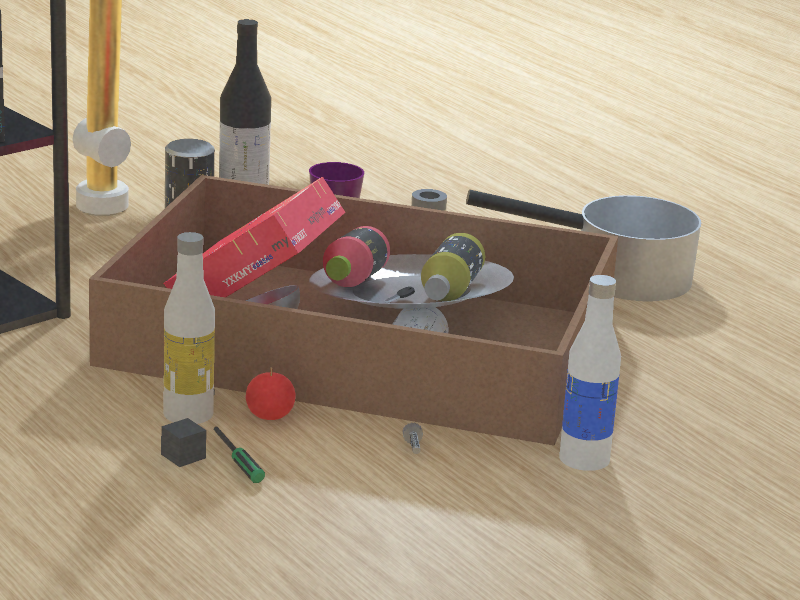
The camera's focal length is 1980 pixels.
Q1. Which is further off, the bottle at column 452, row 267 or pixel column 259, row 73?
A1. pixel column 259, row 73

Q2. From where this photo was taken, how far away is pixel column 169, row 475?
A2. about 7.4 ft

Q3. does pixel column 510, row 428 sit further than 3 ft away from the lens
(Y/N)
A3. Y

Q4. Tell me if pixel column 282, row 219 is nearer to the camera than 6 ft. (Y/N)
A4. N

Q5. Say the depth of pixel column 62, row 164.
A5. about 8.3 ft

